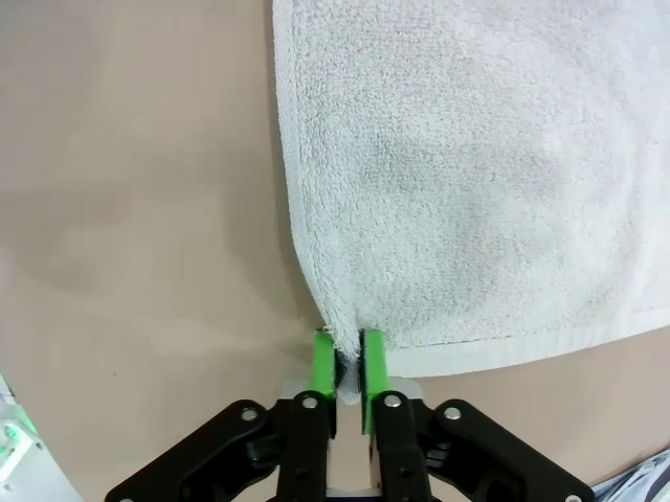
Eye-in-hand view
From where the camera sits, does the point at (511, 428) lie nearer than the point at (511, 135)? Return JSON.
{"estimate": false}
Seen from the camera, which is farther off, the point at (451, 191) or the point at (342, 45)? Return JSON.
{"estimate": "point at (451, 191)"}
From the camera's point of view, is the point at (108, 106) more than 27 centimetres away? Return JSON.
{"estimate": false}
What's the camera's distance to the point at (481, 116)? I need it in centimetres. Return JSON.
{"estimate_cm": 12.7}
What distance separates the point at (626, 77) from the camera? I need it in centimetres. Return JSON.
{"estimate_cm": 12.2}
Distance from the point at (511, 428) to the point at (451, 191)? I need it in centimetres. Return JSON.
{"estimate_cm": 14.7}
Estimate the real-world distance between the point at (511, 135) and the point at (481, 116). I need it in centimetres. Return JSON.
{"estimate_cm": 1.5}
